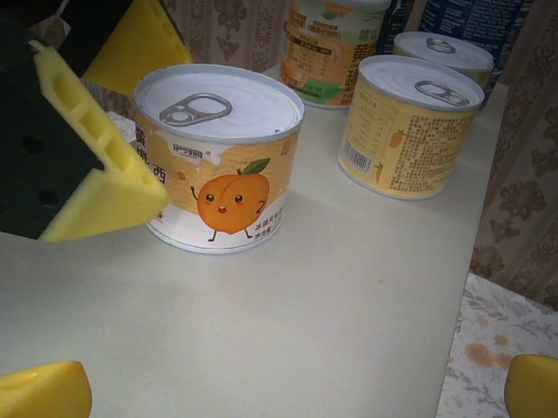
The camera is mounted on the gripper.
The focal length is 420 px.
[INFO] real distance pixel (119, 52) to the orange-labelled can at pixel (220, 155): 10.1 centimetres.
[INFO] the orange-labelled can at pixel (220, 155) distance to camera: 16.4 centimetres.
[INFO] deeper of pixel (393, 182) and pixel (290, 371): Pixel (393, 182).
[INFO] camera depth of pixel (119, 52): 22.0 centimetres.
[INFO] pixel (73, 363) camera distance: 9.0 centimetres.
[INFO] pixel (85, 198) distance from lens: 12.8 centimetres.
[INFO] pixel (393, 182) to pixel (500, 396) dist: 46.3 centimetres.
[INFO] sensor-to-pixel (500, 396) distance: 54.7 centimetres.
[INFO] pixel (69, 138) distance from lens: 11.8 centimetres.
